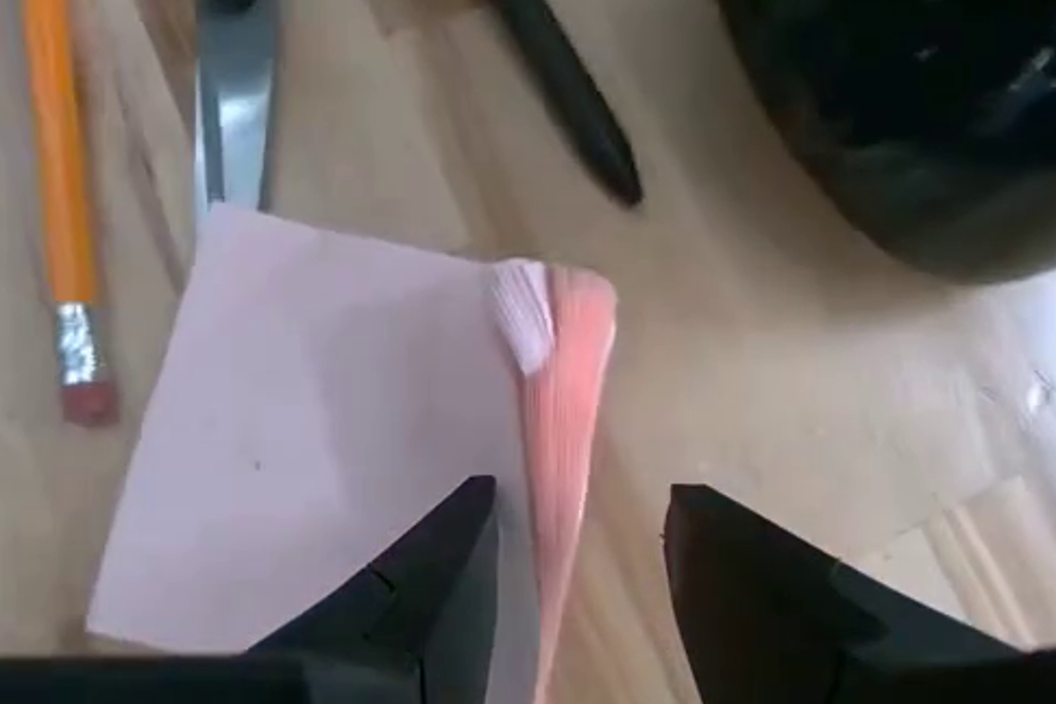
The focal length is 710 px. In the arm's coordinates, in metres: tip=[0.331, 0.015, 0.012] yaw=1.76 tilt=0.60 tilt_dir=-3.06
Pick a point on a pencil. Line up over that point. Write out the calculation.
Pencil: pixel (55, 164)
Going straight down, the gripper lands at: (576, 505)
Offset right in the picture ~ -0.097 m
Offset up in the picture ~ 0.060 m
Picture right, in the arm's axes = (cos(yaw), sin(yaw)) = (cos(1.76), sin(1.76)) = (-0.188, 0.982)
Picture up, in the arm's axes = (-sin(yaw), cos(yaw)) = (-0.982, -0.188)
Move = offset right * picture right + offset up * picture up = -0.097 * (-0.188, 0.982) + 0.060 * (-0.982, -0.188) = (-0.041, -0.107) m
New position = tip + move = (0.331, 0.015) + (-0.041, -0.107) = (0.290, -0.092) m
Distance to move = sqrt((-0.041)**2 + (-0.107)**2) = 0.115 m
Lined up to begin with (within 0.02 m)? 0.115 >= 0.02, so no
